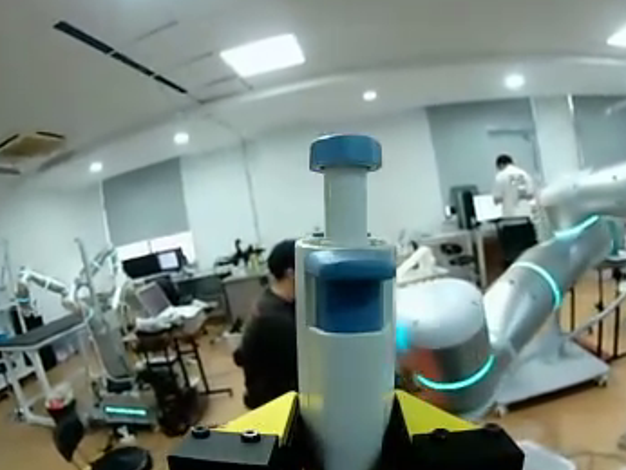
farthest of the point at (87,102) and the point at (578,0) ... the point at (87,102)
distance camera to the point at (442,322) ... 0.37 metres
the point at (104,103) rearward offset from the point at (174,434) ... 0.80 metres
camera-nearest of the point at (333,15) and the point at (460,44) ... the point at (333,15)
